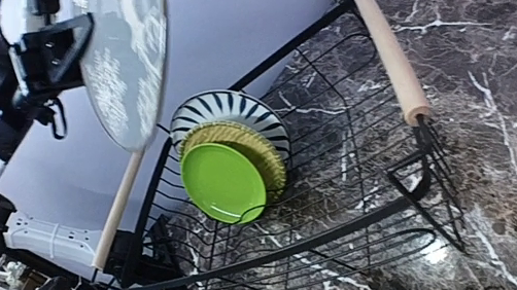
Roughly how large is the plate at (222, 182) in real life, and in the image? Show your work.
Actual size ≈ 14.8 cm
Opposite edges: (187, 153), (260, 213)
Apparent size = √((260 - 187)² + (213 - 153)²) = 94 px
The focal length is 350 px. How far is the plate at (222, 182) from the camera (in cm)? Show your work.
Distance from the camera = focal length × actual size / apparent size = 350 × 14.8 / 94 = 55.1 cm
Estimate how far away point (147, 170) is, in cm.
81.3
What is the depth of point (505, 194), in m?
0.270
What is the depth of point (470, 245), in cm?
27.5
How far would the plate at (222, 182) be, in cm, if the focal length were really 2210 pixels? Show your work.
Distance from the camera = focal length × actual size / apparent size = 2210 × 14.8 / 94 = 348.0 cm
